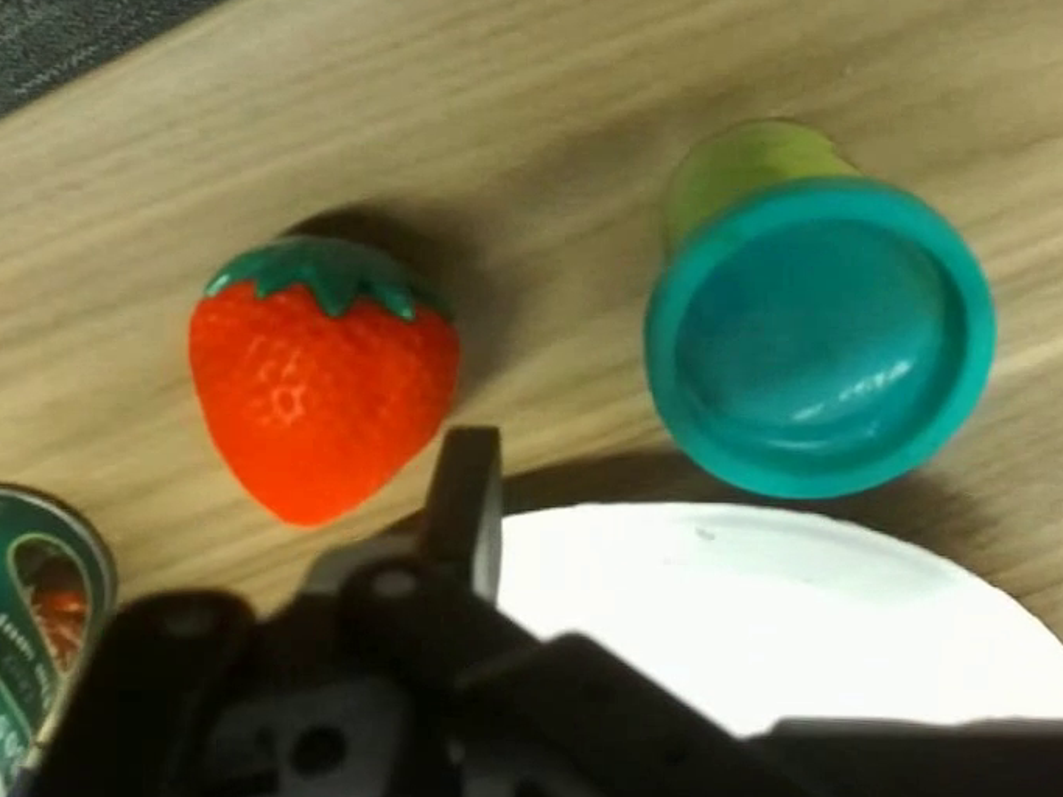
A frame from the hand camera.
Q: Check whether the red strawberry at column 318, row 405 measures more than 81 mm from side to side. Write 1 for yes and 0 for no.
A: 0
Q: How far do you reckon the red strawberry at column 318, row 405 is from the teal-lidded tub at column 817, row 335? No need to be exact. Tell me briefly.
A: Close to 80 mm.
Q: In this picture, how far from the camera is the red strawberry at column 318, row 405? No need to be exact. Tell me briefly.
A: That's 184 mm.
